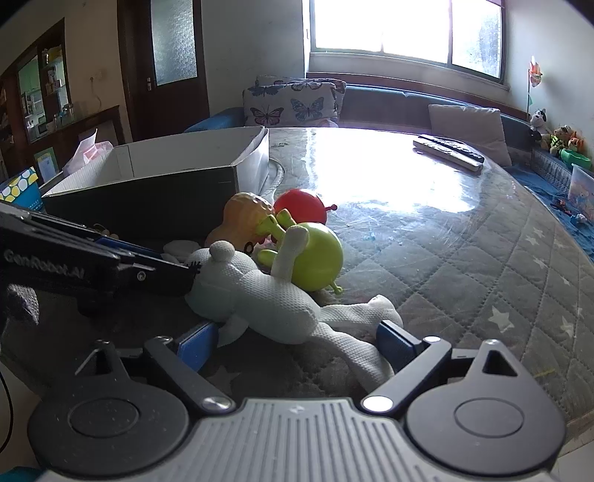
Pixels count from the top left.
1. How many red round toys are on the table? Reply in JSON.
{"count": 1}
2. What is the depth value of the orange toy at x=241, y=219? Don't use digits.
Twenty-one centimetres
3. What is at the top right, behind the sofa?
A window
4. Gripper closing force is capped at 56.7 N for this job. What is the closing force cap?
56.7 N
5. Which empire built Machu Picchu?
The Inca Empire built Machu Picchu in the 15th century.
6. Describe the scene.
A gripper is reaching over a table with a grey quilted cover, where a white soft toy lies near green, red and tan toys and an open box. Behind it is a living room with a blue sofa, cushions, a bright window and a dark wooden door.
